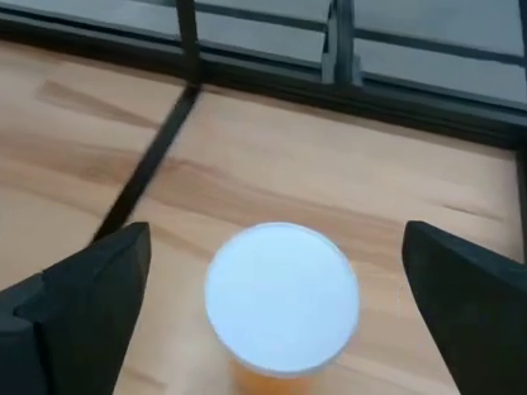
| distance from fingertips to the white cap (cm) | 2 |
